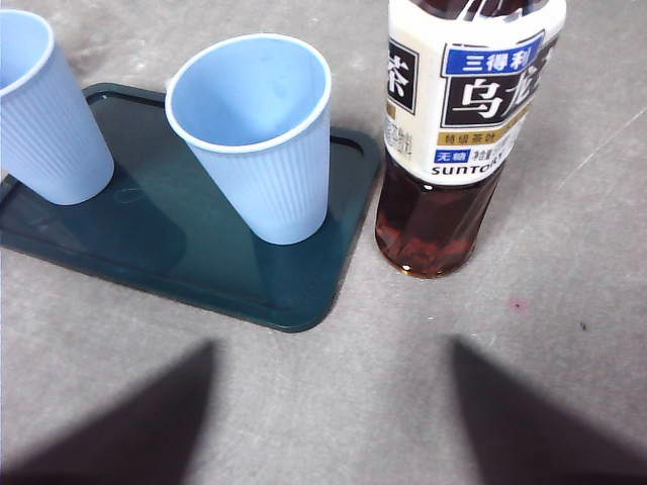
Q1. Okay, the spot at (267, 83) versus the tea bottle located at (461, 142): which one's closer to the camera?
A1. tea bottle located at (461, 142)

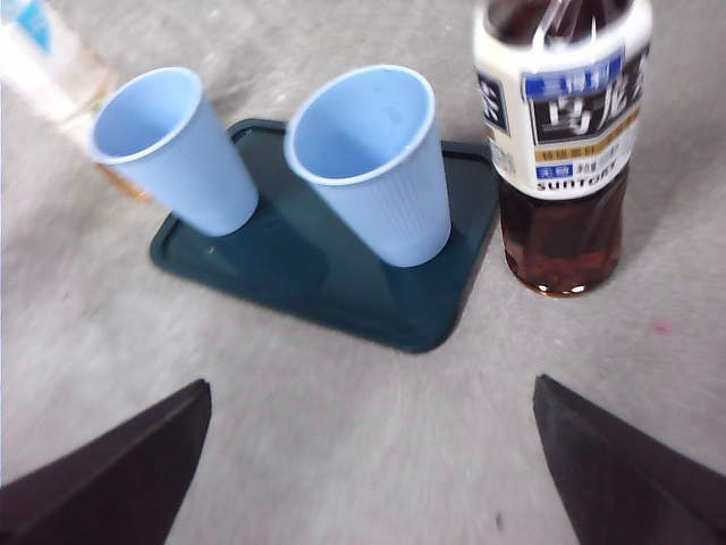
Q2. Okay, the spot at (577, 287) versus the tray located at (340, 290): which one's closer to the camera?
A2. spot at (577, 287)

